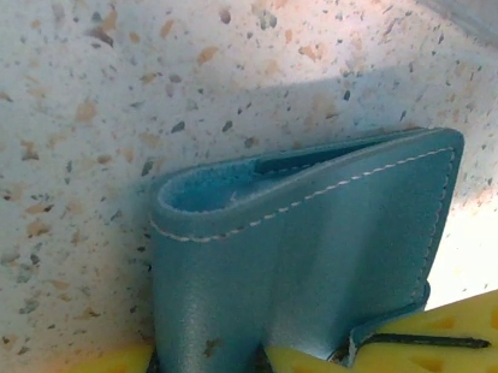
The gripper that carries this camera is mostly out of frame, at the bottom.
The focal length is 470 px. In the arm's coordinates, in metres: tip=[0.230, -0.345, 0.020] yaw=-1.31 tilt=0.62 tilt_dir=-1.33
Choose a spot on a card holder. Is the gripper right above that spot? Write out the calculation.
Card holder: pixel (298, 236)
Where the gripper would land: (209, 369)
Error right in the image ≈ 0.012 m
Error up in the image ≈ 0.031 m
Image right, in the arm's axes = (cos(yaw), sin(yaw)) = (cos(-1.31), sin(-1.31)) = (0.258, -0.966)
Image up, in the arm's axes = (-sin(yaw), cos(yaw)) = (0.966, 0.258)
Move = error right * image right + error up * image up = 0.012 * (0.258, -0.966) + 0.031 * (0.966, 0.258) = (0.033, -0.004) m
New position = tip + move = (0.230, -0.345) + (0.033, -0.004) = (0.263, -0.349) m
Distance to move = sqrt(0.033^2 + (-0.004)^2) = 0.033 m
Lined up (within 0.02 m)? 0.033 >= 0.02, so no
